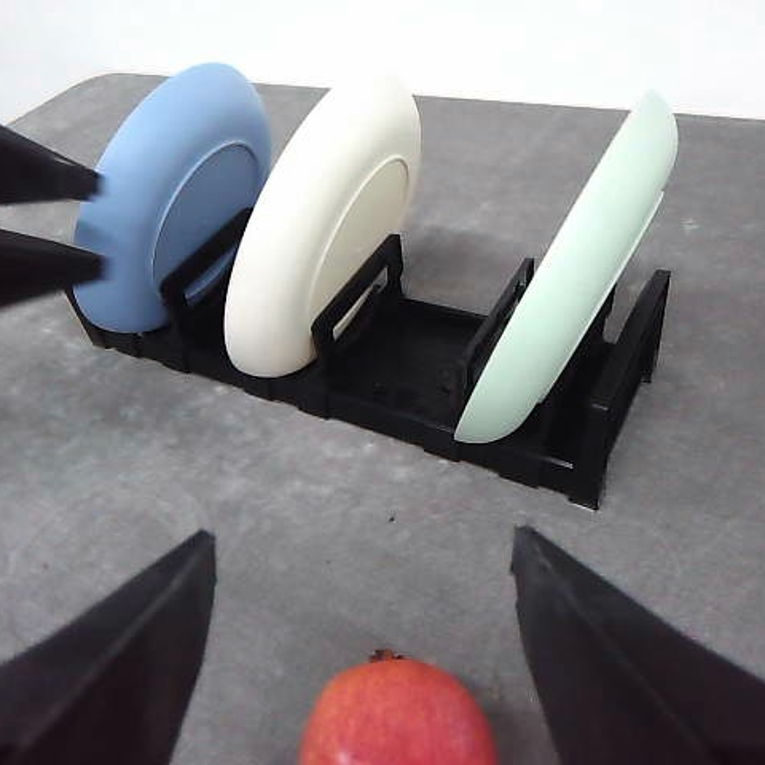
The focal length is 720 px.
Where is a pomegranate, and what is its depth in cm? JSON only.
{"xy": [391, 710], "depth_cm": 26.4}
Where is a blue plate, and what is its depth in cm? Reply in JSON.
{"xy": [185, 163], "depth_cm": 42.5}
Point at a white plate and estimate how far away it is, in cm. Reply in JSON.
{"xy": [338, 190], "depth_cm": 36.0}
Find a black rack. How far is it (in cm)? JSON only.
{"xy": [399, 375], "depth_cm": 48.1}
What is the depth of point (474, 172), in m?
0.662
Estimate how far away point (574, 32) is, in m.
0.679
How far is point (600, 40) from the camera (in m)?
0.672
